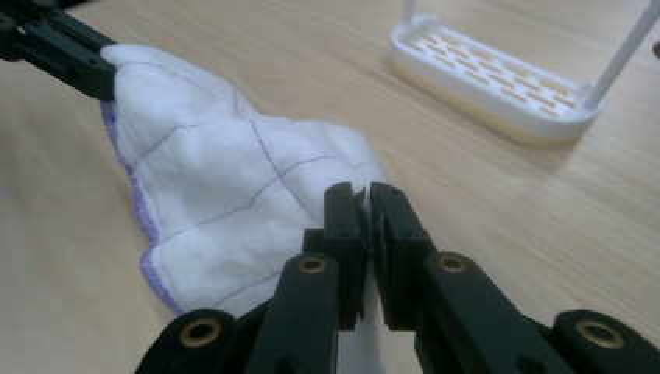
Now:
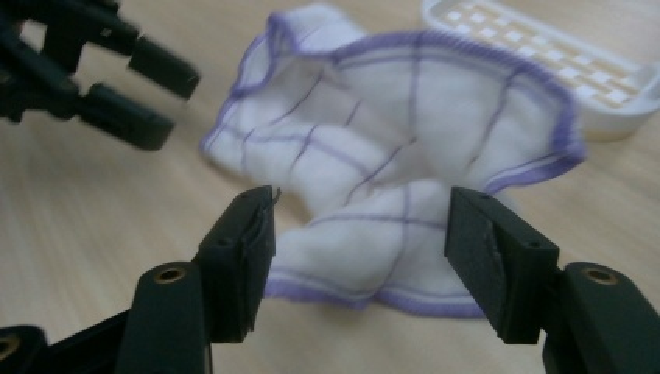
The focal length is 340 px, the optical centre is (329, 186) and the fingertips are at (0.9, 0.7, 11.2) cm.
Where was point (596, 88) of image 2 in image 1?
[542, 102]
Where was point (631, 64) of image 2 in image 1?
[571, 83]
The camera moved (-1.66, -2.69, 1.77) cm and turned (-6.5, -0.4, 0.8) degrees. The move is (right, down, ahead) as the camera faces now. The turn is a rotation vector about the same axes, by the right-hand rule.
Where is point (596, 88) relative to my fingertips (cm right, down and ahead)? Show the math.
In image 1: (542, 102)
Lens distortion: small
With the camera's turn undone = (542, 102) rotated by (6.5, 0.4, -0.8) degrees = (552, 56)
Disparity in x = 552 − 596 = -44 px
Pixels from centre = 552 − 329 = 223 px
Depth = (focal length × move right − pixels from centre × move ahead) / disparity = (340 × (-1.66) − 223 × 1.77) / (-44) = (-564.4 − 394.71) / (-44) = -959.11 / (-44) = 21.8 cm
Right of the camera ≈ 17.4 cm
Down from the camera ≈ -6.4 cm
From the fingertips = (right, down, depth) − fingertips = (17.4, -6.4, 21.8) − (0.9, 0.7, 11.2) = (16.5, -7.1, 10.6) cm
Between the fingers? no
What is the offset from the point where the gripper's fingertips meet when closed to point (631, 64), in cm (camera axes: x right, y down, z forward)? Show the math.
In image 1: (571, 83)
Lens distortion: small
With the camera's turn undone = (571, 83) rotated by (6.5, 0.4, -0.8) degrees = (583, 35)
Disparity in x = 583 − 631 = -48 px
Pixels from centre = 583 − 329 = 254 px
Depth = (focal length × move right − pixels from centre × move ahead) / disparity = (340 × (-1.66) − 254 × 1.77) / (-48) = (-564.4 − 449.58) / (-48) = -1013.98 / (-48) = 21.1 cm
Right of the camera ≈ 18.9 cm
Down from the camera ≈ -7.6 cm
From the fingertips = (right, down, depth) − fingertips = (18.9, -7.6, 21.1) − (0.9, 0.7, 11.2) = (18.0, -8.3, 9.9) cm
Between the fingers? no
